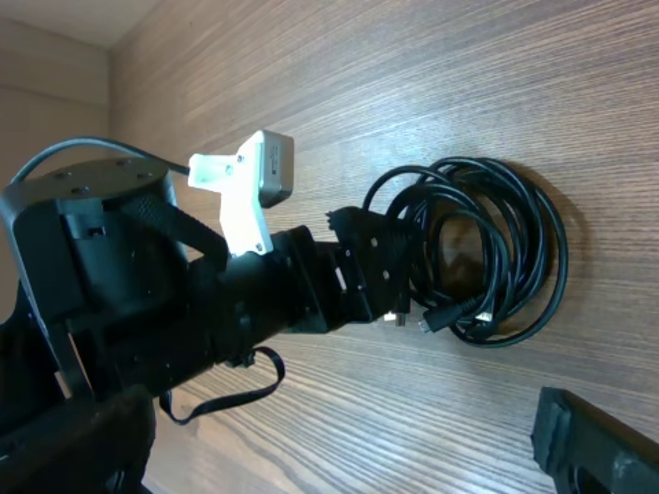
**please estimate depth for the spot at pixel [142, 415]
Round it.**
It's roughly 0.09 metres from the lens.

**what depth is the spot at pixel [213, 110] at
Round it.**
0.59 metres or so.

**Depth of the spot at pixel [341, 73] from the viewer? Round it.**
Approximately 0.42 metres.

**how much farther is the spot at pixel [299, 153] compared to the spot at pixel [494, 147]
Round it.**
Roughly 0.15 metres farther from the camera.

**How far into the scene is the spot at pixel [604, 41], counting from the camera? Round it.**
I'd estimate 0.26 metres.

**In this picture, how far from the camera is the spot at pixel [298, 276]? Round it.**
I'd say 0.26 metres.

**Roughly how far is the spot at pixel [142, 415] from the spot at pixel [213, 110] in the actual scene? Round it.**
0.55 metres or so.

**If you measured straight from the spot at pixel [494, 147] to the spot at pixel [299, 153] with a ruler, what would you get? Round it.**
I'd say 0.22 metres.

